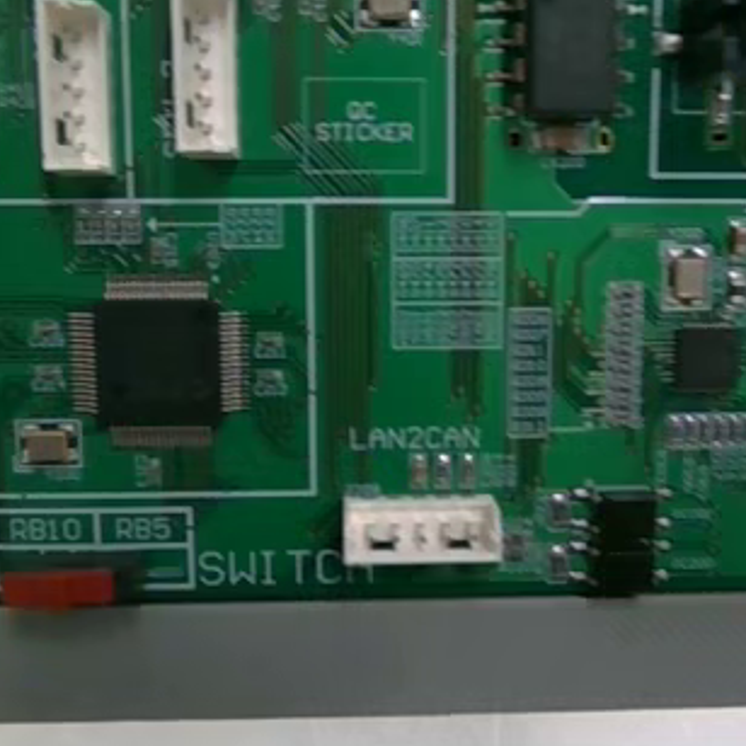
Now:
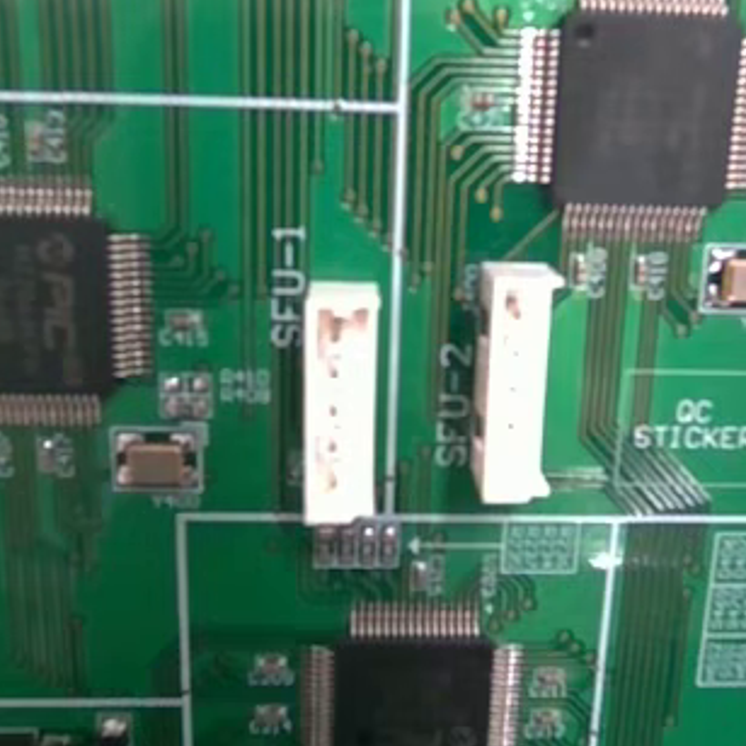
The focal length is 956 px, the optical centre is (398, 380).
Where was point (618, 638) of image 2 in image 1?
[323, 305]
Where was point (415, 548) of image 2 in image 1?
[153, 226]
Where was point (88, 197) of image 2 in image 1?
out of view
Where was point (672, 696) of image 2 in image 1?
[373, 358]
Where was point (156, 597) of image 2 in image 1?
out of view
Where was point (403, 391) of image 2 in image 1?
[134, 97]
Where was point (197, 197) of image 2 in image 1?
out of view
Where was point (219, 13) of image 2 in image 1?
out of view
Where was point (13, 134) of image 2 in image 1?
out of view
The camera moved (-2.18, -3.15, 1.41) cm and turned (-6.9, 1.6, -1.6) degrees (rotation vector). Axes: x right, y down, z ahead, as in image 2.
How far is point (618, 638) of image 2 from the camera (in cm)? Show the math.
Match in image 1: (323, 305)
Lens distortion: small
Corrected for the turn = (323, 305) rotated by (6.9, -1.6, 1.6) degrees = (298, 185)
Disparity in y = 185 - 638 = -453 px
Pixels from centre = 185 - 380 = -195 px
Depth = (focal length · move down - pixels from centre · move ahead) / disparity = (956 · (-3.15) - (-195) · 1.41) / (-453) = (-3011.4 - (-274.95)) / (-453) = -2736.45 / (-453) = 6.0 cm
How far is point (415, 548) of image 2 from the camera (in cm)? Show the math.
Match in image 1: (153, 226)
Lens distortion: small
Corrected for the turn = (153, 226) rotated by (6.9, -1.6, 1.6) degrees = (123, 96)
Disparity in y = 96 - 548 = -452 px
Pixels from centre = 96 - 380 = -284 px
Depth = (focal length · move down - pixels from centre · move ahead) / disparity = (956 · (-3.15) - (-284) · 1.41) / (-452) = (-3011.4 - (-400.44)) / (-452) = -2610.96 / (-452) = 5.8 cm
